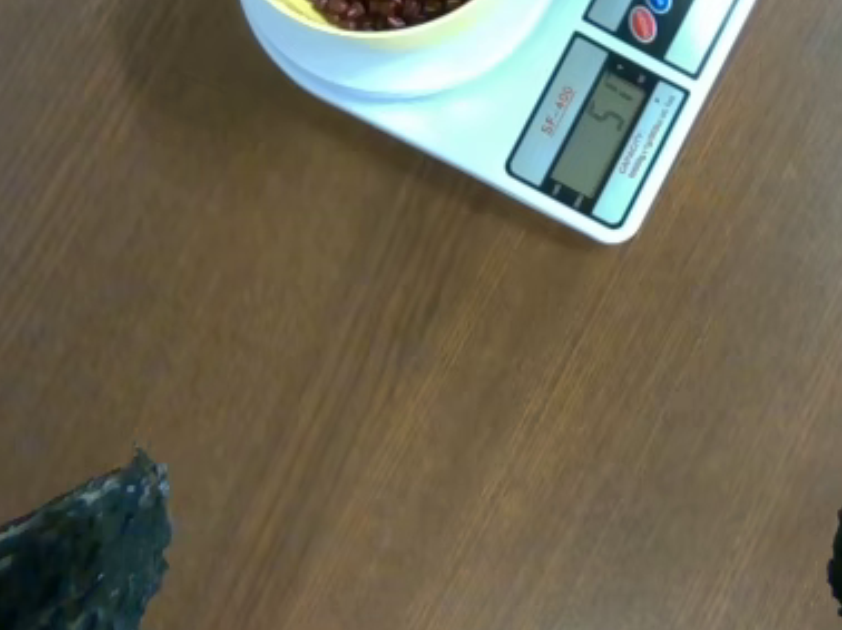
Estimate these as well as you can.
The approach depth from the fingertips to the scale @ (x=553, y=101) is about 9.2 inches.
The approach depth from the fingertips to the display @ (x=613, y=105) is about 9.2 inches.
The left-right offset of the scale @ (x=553, y=101) with respect to the end effector is 0.7 inches to the right.
Centering the tool tip on the display @ (x=613, y=105) calls for a sideways translation of 1.7 inches to the right.
